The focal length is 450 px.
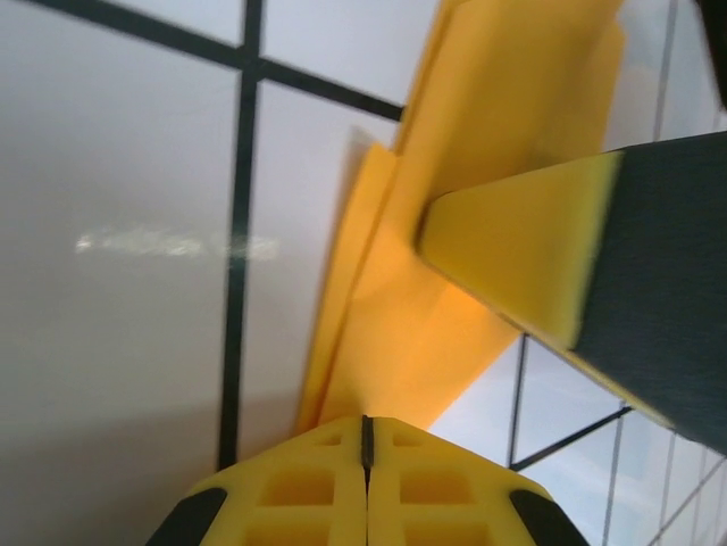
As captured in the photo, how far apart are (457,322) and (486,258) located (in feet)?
0.110

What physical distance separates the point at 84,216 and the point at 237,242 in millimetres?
23

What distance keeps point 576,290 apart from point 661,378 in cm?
1.9

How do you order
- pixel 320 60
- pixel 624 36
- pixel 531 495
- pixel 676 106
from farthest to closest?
1. pixel 676 106
2. pixel 624 36
3. pixel 320 60
4. pixel 531 495

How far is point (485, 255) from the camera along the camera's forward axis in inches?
3.55

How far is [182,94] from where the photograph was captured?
69mm

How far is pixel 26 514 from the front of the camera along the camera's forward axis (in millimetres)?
62

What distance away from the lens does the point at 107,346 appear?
0.216 ft

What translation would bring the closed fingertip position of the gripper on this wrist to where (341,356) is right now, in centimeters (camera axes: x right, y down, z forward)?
(-0.6, -1.7, 0.1)

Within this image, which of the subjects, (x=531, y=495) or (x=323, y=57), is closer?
(x=531, y=495)

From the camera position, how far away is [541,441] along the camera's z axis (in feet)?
0.530

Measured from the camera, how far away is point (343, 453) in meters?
0.075

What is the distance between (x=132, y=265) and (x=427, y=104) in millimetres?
71

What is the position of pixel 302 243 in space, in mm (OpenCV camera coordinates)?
(-11, -6, 86)

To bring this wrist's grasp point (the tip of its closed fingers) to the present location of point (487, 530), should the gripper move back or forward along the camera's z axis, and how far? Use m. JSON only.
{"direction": "back", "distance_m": 0.037}

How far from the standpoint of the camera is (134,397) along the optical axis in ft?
0.227

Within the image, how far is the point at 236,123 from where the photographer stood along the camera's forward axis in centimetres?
7.5

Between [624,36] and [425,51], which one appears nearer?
[425,51]

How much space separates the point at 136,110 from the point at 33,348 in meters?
0.036

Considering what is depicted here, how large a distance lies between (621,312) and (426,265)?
0.044m

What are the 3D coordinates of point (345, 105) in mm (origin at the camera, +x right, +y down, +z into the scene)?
(-3, -34, 89)

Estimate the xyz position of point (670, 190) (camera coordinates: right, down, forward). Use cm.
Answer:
(5.2, -1.4, 7.4)

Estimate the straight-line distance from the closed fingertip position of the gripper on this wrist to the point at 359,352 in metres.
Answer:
0.018

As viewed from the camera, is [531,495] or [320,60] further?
[320,60]

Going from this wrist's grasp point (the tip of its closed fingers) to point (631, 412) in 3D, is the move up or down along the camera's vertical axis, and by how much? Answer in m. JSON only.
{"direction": "down", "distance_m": 0.034}

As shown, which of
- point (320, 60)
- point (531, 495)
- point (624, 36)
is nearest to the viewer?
point (531, 495)

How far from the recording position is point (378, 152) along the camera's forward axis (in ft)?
0.310
